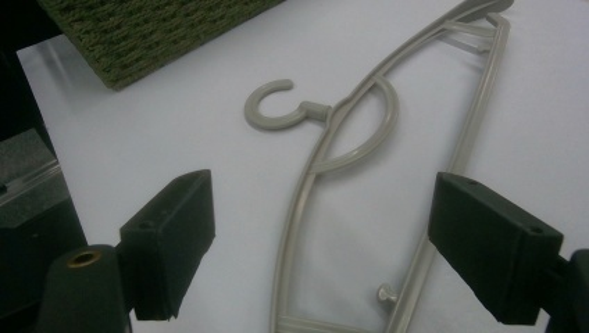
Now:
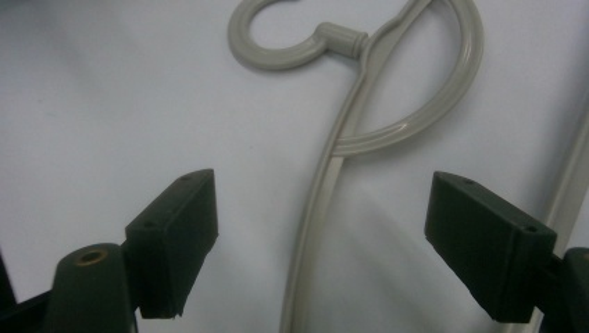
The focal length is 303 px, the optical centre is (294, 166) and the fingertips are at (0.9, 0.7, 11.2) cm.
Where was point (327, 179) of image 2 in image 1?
[304, 189]
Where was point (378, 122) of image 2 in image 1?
[339, 155]
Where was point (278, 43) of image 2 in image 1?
[276, 113]
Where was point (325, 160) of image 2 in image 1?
[304, 176]
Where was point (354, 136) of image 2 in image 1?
[323, 161]
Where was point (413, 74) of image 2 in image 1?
[360, 128]
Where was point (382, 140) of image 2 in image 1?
[342, 162]
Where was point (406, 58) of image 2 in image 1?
[356, 120]
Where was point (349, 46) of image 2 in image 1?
[320, 114]
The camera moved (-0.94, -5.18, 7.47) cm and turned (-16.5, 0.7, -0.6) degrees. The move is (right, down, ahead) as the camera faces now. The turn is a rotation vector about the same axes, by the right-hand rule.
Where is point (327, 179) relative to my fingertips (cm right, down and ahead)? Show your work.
Same point in image 1: (304, 189)
Lens distortion: small
Without the rotation = (304, 189) rotated by (16.5, -0.7, 0.6) degrees = (301, 101)
Parallax in y = 101 - 179 = -78 px
Pixels from centre = 101 - 166 = -65 px
Depth = (focal length * move down - pixels from centre * move ahead) / parallax = (303 * (-5.18) - (-65) * 7.47) / (-78) = (-1569.54 - (-485.55)) / (-78) = -1083.99 / (-78) = 13.9 cm
Right of the camera = (x - centre x) * depth / focal length = (327 - 294) * 13.9 / 303 = 1.5 cm
Down from the camera = (y - centre y) * depth / focal length = (179 - 166) * 13.9 / 303 = 0.6 cm
Offset = (right, down, depth) - fingertips = (1.5, 0.6, 13.9) - (0.9, 0.7, 11.2) = (0.6, -0.1, 2.7) cm
Is that point where the fingertips would close? no
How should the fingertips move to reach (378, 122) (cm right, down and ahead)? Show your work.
Same point in image 1: (339, 155)
Lens distortion: small
Without the rotation = (339, 155) rotated by (16.5, -0.7, 0.6) degrees = (338, 65)
Parallax in y = 65 - 122 = -57 px
Pixels from centre = 65 - 166 = -101 px
Depth = (focal length * move down - pixels from centre * move ahead) / parallax = (303 * (-5.18) - (-101) * 7.47) / (-57) = (-1569.54 - (-754.47)) / (-57) = -815.07 / (-57) = 14.3 cm
Right of the camera = (x - centre x) * depth / focal length = (378 - 294) * 14.3 / 303 = 4.0 cm
Down from the camera = (y - centre y) * depth / focal length = (122 - 166) * 14.3 / 303 = -2.1 cm
Offset = (right, down, depth) - fingertips = (4.0, -2.1, 14.3) - (0.9, 0.7, 11.2) = (3.1, -2.8, 3.1) cm
Is that point where the fingertips would close? no
